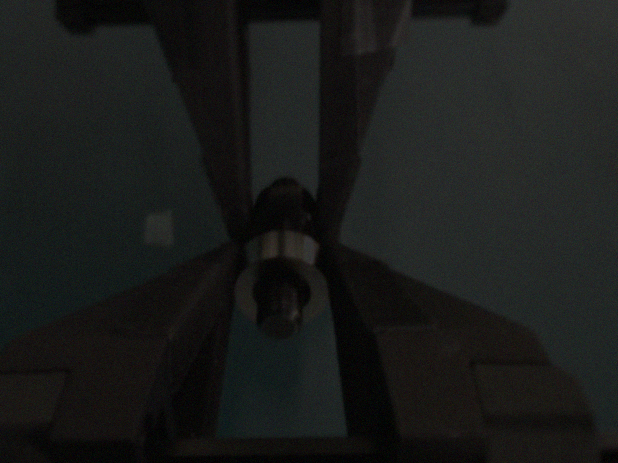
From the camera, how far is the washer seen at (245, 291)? 159 mm
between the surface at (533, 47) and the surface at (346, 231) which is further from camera the surface at (533, 47)
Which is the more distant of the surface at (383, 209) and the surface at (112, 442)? the surface at (383, 209)
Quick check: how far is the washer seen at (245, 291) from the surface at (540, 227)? 160 mm
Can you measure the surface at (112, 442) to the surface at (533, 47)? 348 mm
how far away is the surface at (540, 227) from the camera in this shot 265 mm
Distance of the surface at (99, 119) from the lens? 259 mm
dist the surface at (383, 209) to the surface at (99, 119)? 126 mm
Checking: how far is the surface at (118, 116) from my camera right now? 262 mm
